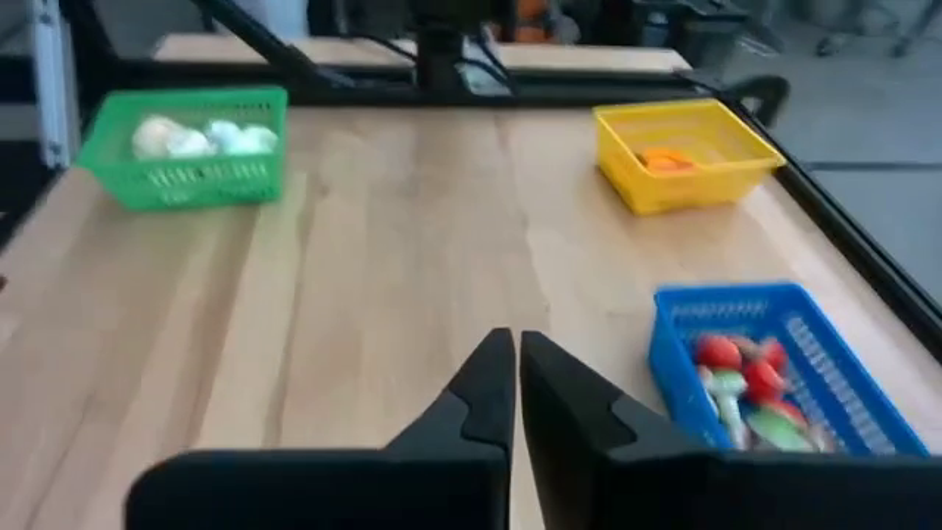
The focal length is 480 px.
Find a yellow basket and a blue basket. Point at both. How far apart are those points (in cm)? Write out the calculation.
Yellow basket: at (695, 127), depth ≈ 52.0 cm
Blue basket: at (760, 311), depth ≈ 34.1 cm
Offset across the image ≈ 18.9 cm
Depth offset = 52.0 − 34.1 = 17.9 cm
Total distance = √(offset across the image² + depth offset²) = √(18.9² + 17.9²) = 26.0 cm
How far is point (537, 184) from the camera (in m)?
0.482
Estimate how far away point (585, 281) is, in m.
0.396
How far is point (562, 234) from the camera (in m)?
0.434
